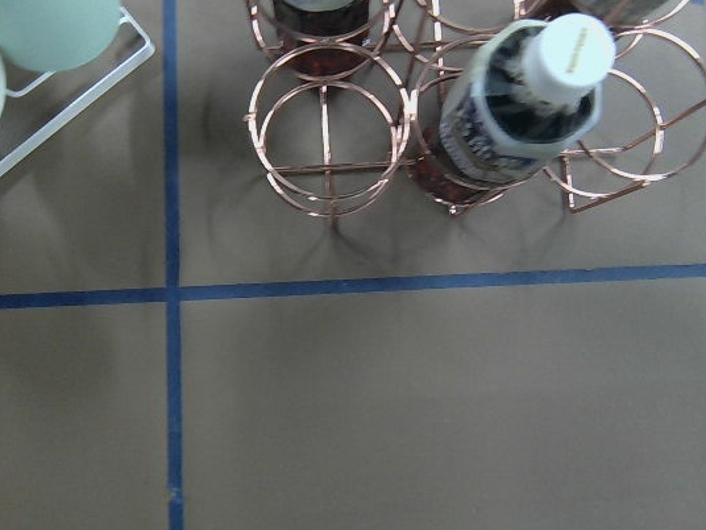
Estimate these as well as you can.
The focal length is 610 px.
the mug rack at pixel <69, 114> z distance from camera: 42.8 cm
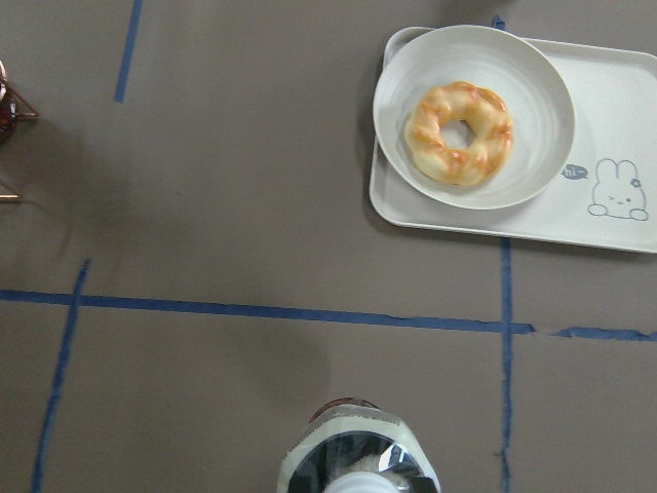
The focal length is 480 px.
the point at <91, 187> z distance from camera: 46.6 cm
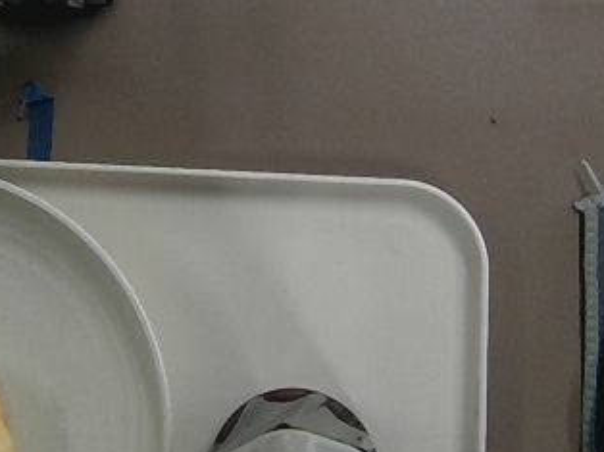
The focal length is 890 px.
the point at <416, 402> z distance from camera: 35.6 cm
